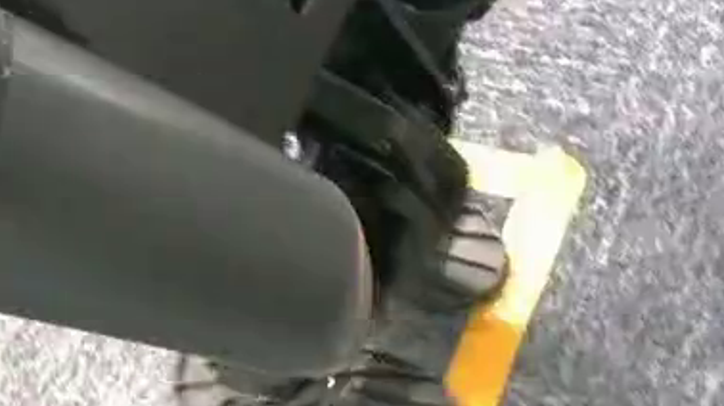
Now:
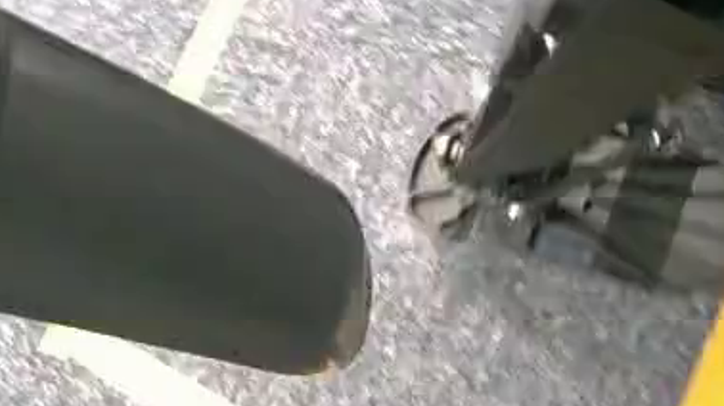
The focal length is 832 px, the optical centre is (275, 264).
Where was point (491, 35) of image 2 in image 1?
hidden
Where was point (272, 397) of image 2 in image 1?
out of view
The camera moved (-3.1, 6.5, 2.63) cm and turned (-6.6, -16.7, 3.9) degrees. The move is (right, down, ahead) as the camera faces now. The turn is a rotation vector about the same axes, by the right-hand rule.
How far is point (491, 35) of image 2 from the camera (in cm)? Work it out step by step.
Same point in image 1: hidden, so can't triangulate
Estimated depth: about 70.5 cm
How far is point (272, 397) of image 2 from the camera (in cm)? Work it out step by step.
Same point in image 1: out of view, so can't triangulate
Estimated depth: about 74.4 cm
